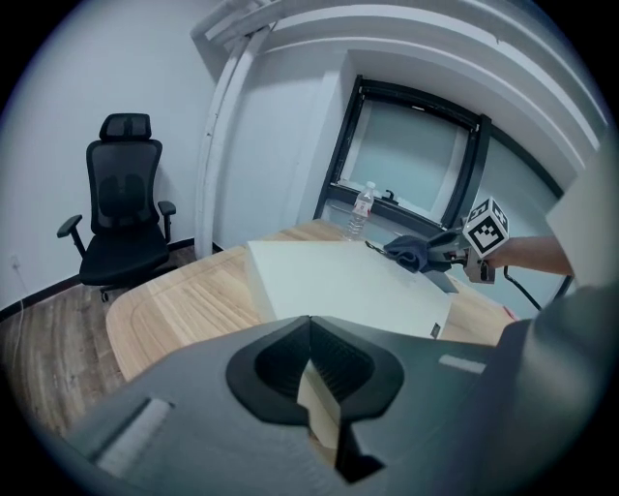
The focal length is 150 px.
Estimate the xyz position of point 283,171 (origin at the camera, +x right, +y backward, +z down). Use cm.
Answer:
(-15.5, -83.8, -45.1)

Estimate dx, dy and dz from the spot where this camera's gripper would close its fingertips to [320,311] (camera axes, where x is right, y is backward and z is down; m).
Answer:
(0.003, -0.025, 0.011)

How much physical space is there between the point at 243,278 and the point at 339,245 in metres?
0.184

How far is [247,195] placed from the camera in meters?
1.030

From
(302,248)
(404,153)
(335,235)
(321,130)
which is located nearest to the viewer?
(302,248)

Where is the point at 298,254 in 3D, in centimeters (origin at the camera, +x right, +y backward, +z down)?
(-1.5, -20.7, 1.3)

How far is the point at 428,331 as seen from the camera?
0.135 metres

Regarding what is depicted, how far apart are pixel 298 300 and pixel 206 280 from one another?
15.3cm

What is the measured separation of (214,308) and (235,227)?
1.168 metres

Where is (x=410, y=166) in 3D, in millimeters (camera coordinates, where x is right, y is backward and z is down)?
(684, -802, -535)

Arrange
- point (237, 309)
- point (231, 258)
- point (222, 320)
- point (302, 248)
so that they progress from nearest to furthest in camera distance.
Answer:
point (222, 320)
point (237, 309)
point (302, 248)
point (231, 258)

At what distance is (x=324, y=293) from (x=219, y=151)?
113.7cm

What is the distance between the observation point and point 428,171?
75.7 centimetres

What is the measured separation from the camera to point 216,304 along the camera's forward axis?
0.534 ft

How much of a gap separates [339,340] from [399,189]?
1097 mm

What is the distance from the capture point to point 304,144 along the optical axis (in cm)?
72.3

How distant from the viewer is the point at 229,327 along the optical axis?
0.469 feet

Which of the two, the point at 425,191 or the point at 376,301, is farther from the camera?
the point at 425,191

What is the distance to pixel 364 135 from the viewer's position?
0.869 m

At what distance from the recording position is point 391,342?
2.42 inches

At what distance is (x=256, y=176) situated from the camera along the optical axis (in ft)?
3.102

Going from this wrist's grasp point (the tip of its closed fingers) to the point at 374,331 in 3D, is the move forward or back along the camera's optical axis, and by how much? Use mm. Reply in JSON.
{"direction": "back", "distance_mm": 34}

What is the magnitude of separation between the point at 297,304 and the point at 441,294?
26.5cm

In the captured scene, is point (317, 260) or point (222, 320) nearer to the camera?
point (222, 320)

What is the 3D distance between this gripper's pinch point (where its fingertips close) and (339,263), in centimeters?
11.4

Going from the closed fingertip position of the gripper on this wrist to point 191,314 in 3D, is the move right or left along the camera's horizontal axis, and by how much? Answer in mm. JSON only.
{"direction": "left", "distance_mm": 148}

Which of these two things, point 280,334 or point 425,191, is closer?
point 280,334
